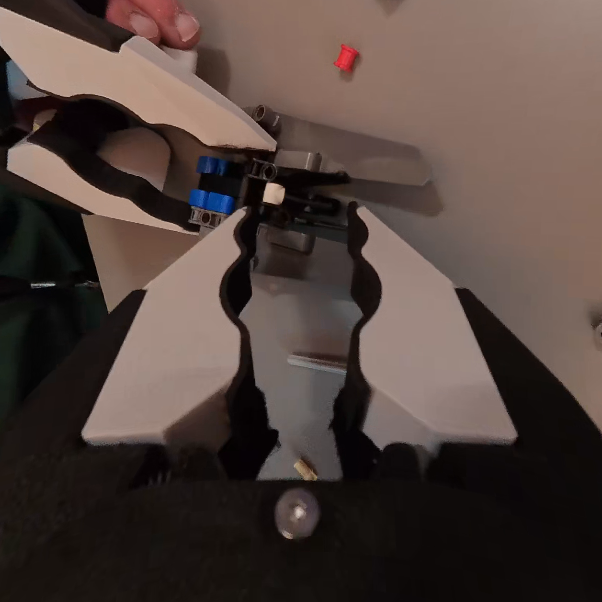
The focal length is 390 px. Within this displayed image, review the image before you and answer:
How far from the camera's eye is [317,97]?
153mm

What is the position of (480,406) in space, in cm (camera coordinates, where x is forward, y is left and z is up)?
(7.0, -3.1, -1.8)

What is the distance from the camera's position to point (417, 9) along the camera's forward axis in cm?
12.2

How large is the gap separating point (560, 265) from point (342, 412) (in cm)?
10.9

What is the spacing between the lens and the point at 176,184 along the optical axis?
217 mm

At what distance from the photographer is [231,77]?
17.6 cm

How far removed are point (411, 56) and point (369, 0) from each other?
2.9 cm

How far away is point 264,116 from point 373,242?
80mm

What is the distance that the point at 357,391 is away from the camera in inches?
3.08

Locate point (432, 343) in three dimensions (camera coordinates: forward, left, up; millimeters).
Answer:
(81, -27, -8)

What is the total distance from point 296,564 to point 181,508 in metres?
0.016

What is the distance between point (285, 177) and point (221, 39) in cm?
8.7

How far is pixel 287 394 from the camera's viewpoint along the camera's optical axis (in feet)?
0.671

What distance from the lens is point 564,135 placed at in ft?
0.362

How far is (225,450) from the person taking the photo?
0.218 metres

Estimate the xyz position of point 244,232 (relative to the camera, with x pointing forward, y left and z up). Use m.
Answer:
(0.118, 0.017, 0.022)

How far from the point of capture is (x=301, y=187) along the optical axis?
6.10 inches
